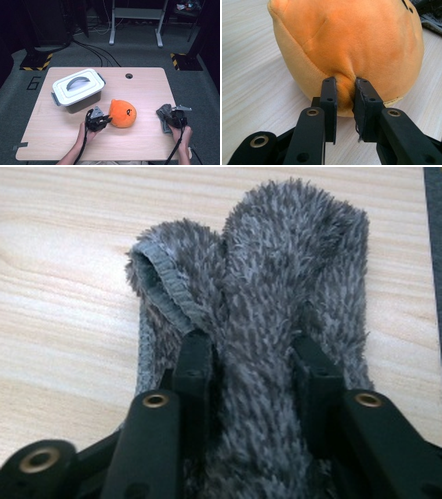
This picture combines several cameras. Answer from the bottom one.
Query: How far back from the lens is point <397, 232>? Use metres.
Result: That's 0.149m.
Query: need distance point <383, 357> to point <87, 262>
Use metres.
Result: That's roughly 0.138m.
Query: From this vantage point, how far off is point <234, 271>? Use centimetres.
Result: The camera is 9.3cm from point <234, 271>.
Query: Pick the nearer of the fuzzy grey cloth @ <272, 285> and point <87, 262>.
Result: The fuzzy grey cloth @ <272, 285>, I think.
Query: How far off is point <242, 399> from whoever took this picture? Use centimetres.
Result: Close to 7.8cm.
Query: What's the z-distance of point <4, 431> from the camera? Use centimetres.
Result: Close to 11.0cm.
